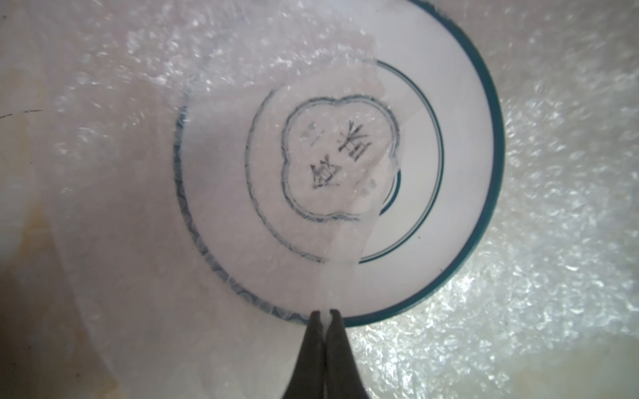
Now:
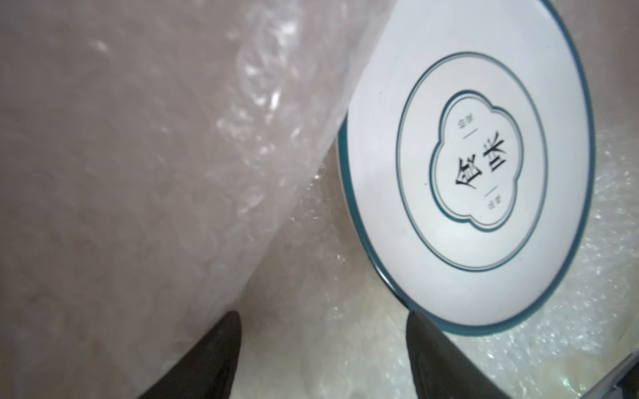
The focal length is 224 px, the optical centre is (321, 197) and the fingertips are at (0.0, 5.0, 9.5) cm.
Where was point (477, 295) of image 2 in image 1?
[366, 284]
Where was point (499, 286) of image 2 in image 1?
[394, 270]
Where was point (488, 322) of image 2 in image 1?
[378, 309]
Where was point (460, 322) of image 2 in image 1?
[349, 315]
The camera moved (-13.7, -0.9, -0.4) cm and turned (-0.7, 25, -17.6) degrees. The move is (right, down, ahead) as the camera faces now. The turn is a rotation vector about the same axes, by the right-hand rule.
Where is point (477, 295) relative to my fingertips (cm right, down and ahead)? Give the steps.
Match in image 1: (366, 284)
Lens distortion: small
With the camera's turn undone = (366, 284) rotated by (0.7, -25, 17.6) degrees = (239, 278)
Parallax in x = 239 - 477 = -238 px
Pixels from centre = 239 - 321 = -82 px
Depth = (focal length · move right - pixels from centre · move ahead) / parallax = (224 · (-13.7) - (-82) · (-0.4)) / (-238) = (-3068.8 - 32.8) / (-238) = -3101.6 / (-238) = 13.0 cm
Right of the camera ≈ 9.0 cm
Down from the camera ≈ 5.3 cm
From the fingertips = (right, down, depth) - fingertips = (9.0, 5.3, 13.0) - (0.0, 5.0, 9.5) = (9.0, 0.3, 3.5) cm
Between the fingers? no
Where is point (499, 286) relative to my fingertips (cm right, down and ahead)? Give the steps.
Match in image 1: (394, 270)
Lens distortion: small
With the camera's turn undone = (394, 270) rotated by (0.7, -25, 17.6) degrees = (271, 269)
Parallax in x = 271 - 499 = -228 px
Pixels from centre = 271 - 321 = -50 px
Depth = (focal length · move right - pixels from centre · move ahead) / parallax = (224 · (-13.7) - (-50) · (-0.4)) / (-228) = (-3068.8 - 20) / (-228) = -3088.8 / (-228) = 13.5 cm
Right of the camera ≈ 10.7 cm
Down from the camera ≈ 5.1 cm
From the fingertips = (right, down, depth) - fingertips = (10.7, 5.1, 13.5) - (0.0, 5.0, 9.5) = (10.7, 0.1, 4.0) cm
Between the fingers? no
